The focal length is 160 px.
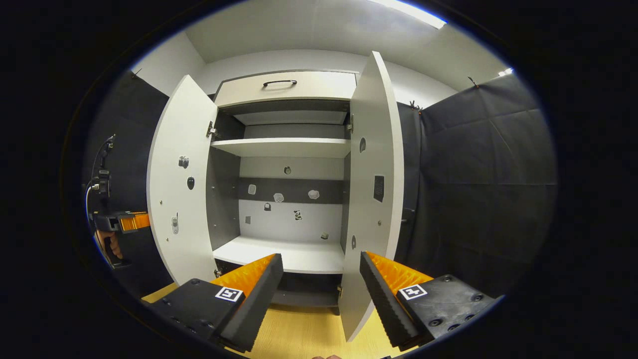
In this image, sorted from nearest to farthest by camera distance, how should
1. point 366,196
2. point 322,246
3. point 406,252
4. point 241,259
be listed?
point 366,196, point 241,259, point 322,246, point 406,252

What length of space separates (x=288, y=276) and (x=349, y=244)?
0.39 metres

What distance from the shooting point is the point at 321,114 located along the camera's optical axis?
0.61 metres

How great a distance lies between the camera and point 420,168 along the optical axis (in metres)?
1.03

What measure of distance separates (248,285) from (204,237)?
1.550 feet

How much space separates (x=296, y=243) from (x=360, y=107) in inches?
26.47

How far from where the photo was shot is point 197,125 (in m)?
0.34

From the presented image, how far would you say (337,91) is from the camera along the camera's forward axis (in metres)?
0.45

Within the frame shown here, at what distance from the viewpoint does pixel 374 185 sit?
25.7cm

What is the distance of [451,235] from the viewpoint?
2.130 ft

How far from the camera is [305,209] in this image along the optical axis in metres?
0.76

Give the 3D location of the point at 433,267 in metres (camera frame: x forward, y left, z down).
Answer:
(0.702, -0.742, 0.618)

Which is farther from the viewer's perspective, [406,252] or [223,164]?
[406,252]

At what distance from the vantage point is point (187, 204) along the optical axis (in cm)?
32.9

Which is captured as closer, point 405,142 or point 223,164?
point 223,164

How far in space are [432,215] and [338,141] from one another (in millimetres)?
876

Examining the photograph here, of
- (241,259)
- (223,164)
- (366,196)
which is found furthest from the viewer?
(223,164)

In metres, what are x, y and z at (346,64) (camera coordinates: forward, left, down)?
(1.154, -0.261, -1.345)

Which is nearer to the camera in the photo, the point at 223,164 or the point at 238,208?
the point at 223,164

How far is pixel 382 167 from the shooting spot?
0.23 metres

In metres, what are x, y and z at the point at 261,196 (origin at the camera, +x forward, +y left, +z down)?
(0.750, 0.287, 0.074)

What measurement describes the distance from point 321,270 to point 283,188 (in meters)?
0.47

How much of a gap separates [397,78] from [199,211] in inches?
76.75
